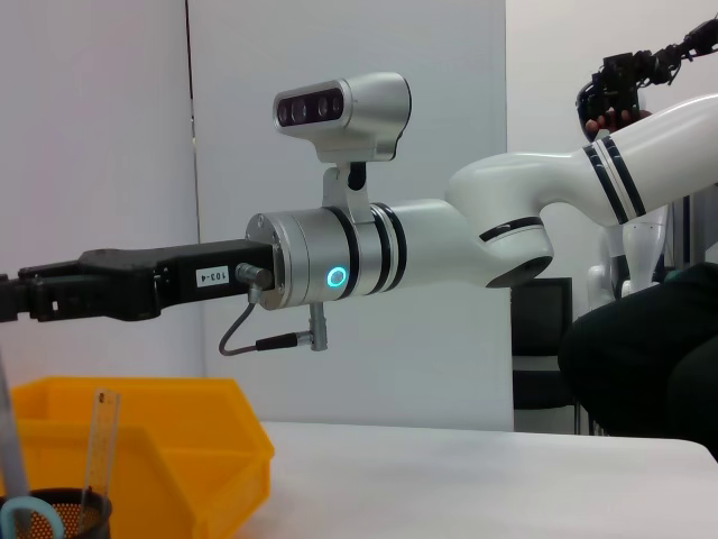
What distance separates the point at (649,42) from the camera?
2.394 metres
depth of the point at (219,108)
0.885 metres
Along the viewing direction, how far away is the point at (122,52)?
0.751 metres
